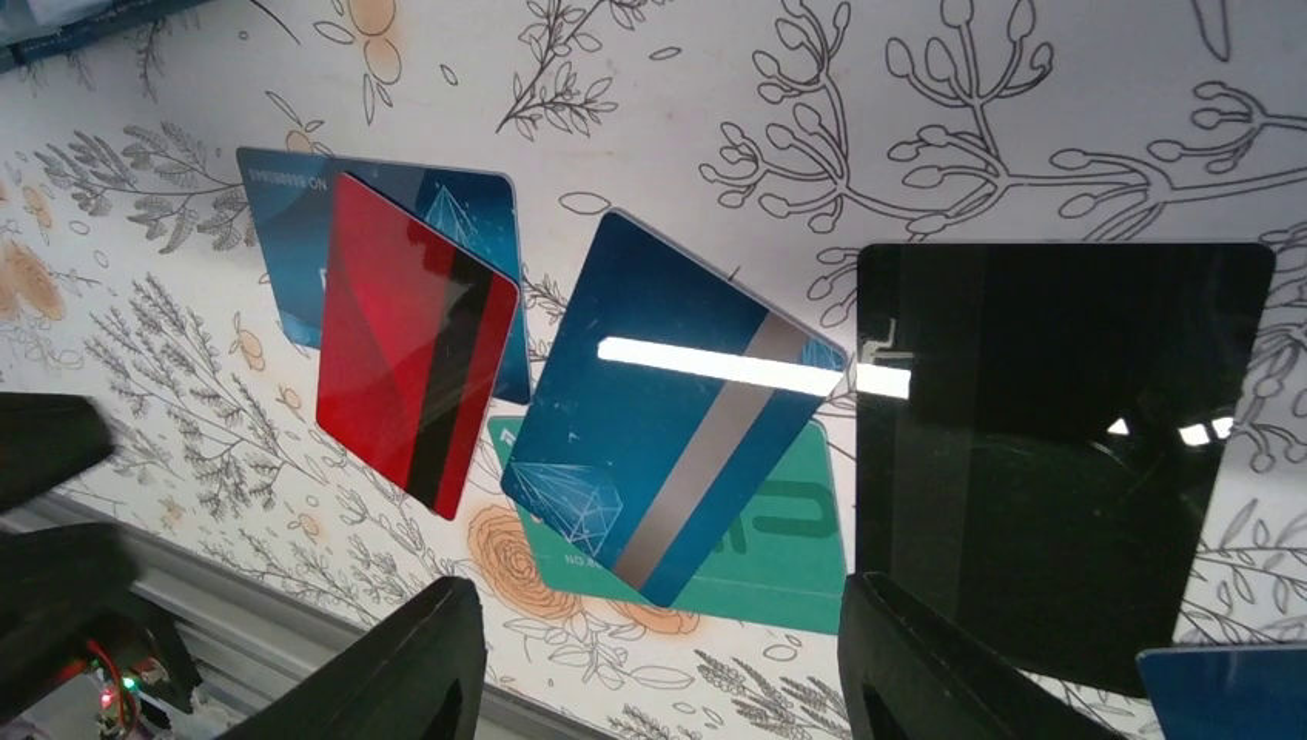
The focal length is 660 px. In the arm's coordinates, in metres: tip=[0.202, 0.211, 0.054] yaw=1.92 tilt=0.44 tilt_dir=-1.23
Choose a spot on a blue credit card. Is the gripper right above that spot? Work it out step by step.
Blue credit card: pixel (1227, 692)
Where the gripper would land: (771, 453)
Offset right in the picture ≈ 0.081 m
Offset up in the picture ≈ -0.028 m
Picture right, in the arm's axes = (cos(yaw), sin(yaw)) = (cos(1.92), sin(1.92)) = (-0.342, 0.940)
Picture up, in the arm's axes = (-sin(yaw), cos(yaw)) = (-0.940, -0.342)
Move = offset right * picture right + offset up * picture up = 0.081 * (-0.342, 0.940) + (-0.028) * (-0.940, -0.342) = (-0.001, 0.086) m
Target = tip + move = (0.202, 0.211) + (-0.001, 0.086) = (0.201, 0.297) m
Length of the move = sqrt((-0.001)^2 + 0.086^2) = 0.086 m
Lined up (within 0.02 m)? 0.086 >= 0.02, so no
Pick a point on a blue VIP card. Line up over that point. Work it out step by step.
Blue VIP card: pixel (688, 381)
Where the gripper would land: (771, 453)
Offset right in the picture ≈ -0.019 m
Offset up in the picture ≈ 0.013 m
Picture right, in the arm's axes = (cos(yaw), sin(yaw)) = (cos(1.92), sin(1.92)) = (-0.342, 0.940)
Picture up, in the arm's axes = (-sin(yaw), cos(yaw)) = (-0.940, -0.342)
Move = offset right * picture right + offset up * picture up = -0.019 * (-0.342, 0.940) + 0.013 * (-0.940, -0.342) = (-0.006, -0.022) m
Target = tip + move = (0.202, 0.211) + (-0.006, -0.022) = (0.196, 0.189) m
Length of the move = sqrt((-0.006)^2 + (-0.022)^2) = 0.023 m
Lined up before moving (within 0.02 m)? 0.023 >= 0.02, so no
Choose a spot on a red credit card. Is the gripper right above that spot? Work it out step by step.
Red credit card: pixel (419, 307)
Where the gripper would land: (771, 453)
Offset right in the picture ≈ -0.089 m
Offset up in the picture ≈ 0.020 m
Picture right, in the arm's axes = (cos(yaw), sin(yaw)) = (cos(1.92), sin(1.92)) = (-0.342, 0.940)
Picture up, in the arm's axes = (-sin(yaw), cos(yaw)) = (-0.940, -0.342)
Move = offset right * picture right + offset up * picture up = -0.089 * (-0.342, 0.940) + 0.020 * (-0.940, -0.342) = (0.012, -0.090) m
Target = tip + move = (0.202, 0.211) + (0.012, -0.090) = (0.214, 0.121) m
Length of the move = sqrt(0.012^2 + (-0.090)^2) = 0.091 m
Lined up (within 0.02 m)? 0.091 >= 0.02, so no
